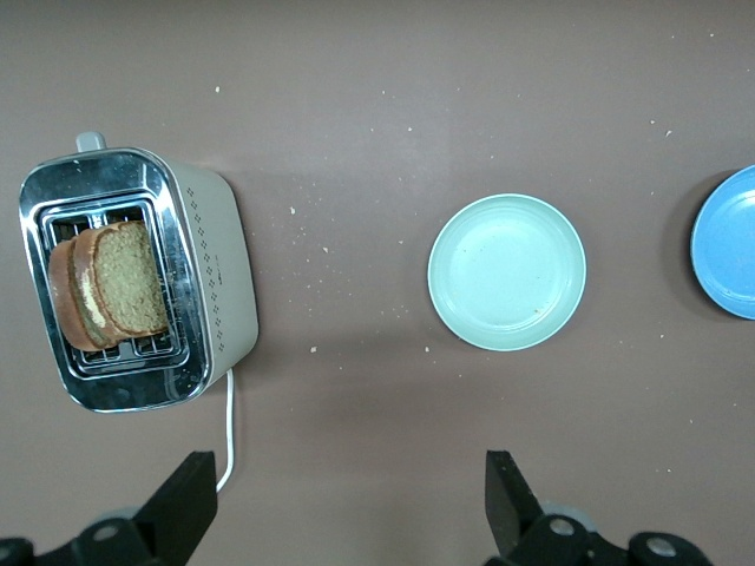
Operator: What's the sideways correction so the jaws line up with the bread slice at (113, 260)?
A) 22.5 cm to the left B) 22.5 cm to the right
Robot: A
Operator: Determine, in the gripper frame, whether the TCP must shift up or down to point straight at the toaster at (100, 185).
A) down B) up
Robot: B
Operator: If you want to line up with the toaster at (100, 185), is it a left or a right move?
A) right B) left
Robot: B
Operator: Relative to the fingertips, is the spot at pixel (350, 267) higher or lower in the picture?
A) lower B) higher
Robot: B
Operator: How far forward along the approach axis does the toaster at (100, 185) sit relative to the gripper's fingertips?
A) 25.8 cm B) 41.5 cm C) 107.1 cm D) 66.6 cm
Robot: A
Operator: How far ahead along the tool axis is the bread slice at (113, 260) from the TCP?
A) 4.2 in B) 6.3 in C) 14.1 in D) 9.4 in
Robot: D
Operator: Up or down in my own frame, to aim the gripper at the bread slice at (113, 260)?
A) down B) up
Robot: B
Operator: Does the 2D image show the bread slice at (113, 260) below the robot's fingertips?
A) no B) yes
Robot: A
